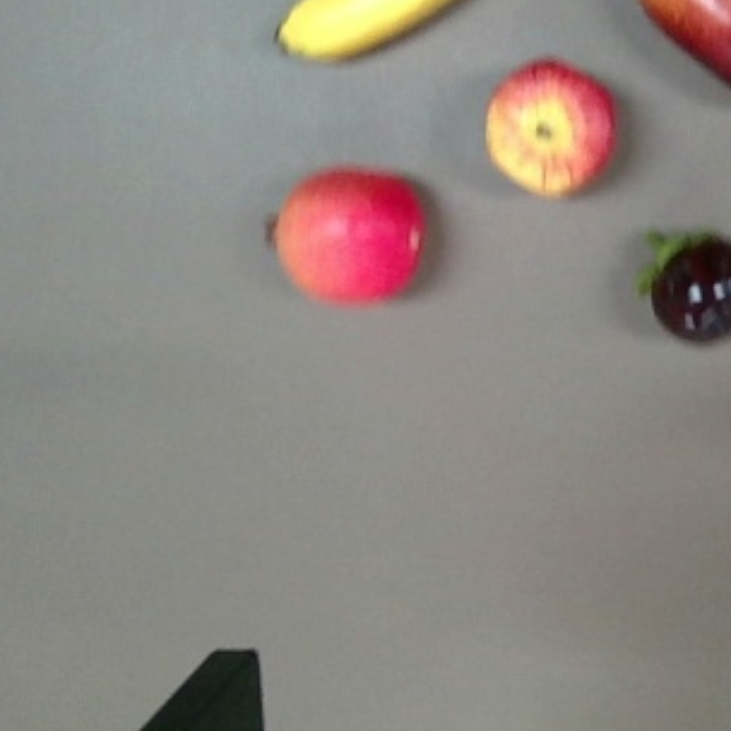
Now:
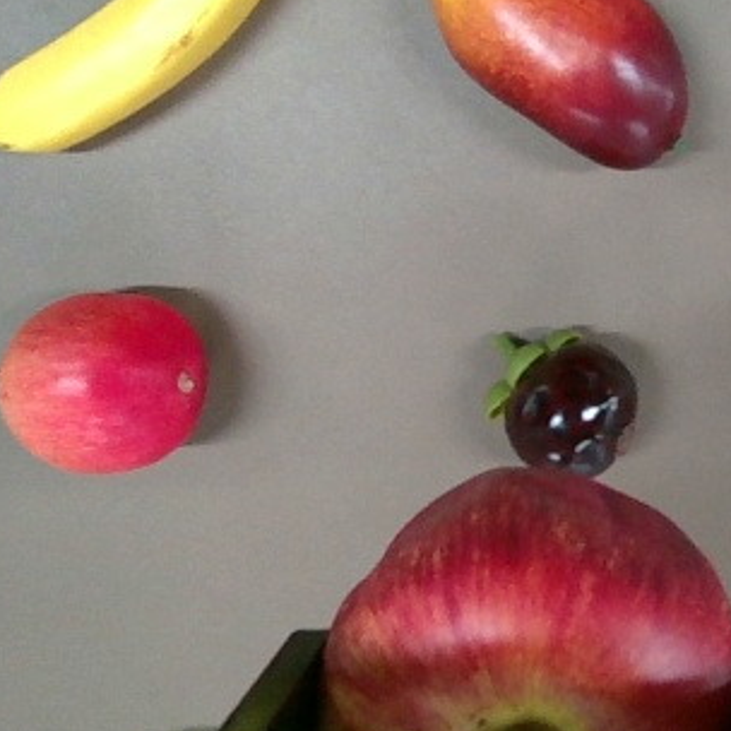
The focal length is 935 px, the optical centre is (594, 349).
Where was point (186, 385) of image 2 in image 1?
[415, 240]
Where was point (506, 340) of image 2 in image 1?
[653, 235]
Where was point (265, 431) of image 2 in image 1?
[456, 293]
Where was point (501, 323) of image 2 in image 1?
[651, 220]
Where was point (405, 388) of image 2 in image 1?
[569, 267]
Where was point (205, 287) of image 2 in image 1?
[426, 174]
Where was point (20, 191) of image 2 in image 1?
[297, 88]
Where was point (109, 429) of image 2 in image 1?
[361, 263]
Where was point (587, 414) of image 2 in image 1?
[718, 287]
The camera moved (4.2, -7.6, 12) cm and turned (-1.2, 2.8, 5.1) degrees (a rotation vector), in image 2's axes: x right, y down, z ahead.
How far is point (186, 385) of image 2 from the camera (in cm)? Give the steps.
In image 1: (415, 240)
Lens distortion: small
Without the rotation = (415, 240) rotated by (1.2, -2.8, -5.1) degrees = (357, 237)
Shift in x = 357 − 186 = 171 px
Pixels from centre = 357 − 594 = -237 px
Depth = (focal length × move right − pixels from centre × move ahead) ÷ shift = (935 × 4.2 − (-237) × 12) ÷ 171 = (3927 − (-2844)) ÷ 171 = 6771 ÷ 171 = 39.6 cm
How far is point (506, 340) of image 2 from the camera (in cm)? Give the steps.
In image 1: (653, 235)
Lens distortion: small
Without the rotation = (653, 235) rotated by (1.2, -2.8, -5.1) degrees = (596, 213)
Shift in y = 213 − 340 = -127 px
Pixels from centre = 213 − 349 = -136 px
Depth = (focal length × move down − pixels from centre × move ahead) ÷ shift = (935 × (-7.6) − (-136) × 12) ÷ (-127) = (-7106 − (-1632)) ÷ (-127) = -5474 ÷ (-127) = 43.1 cm
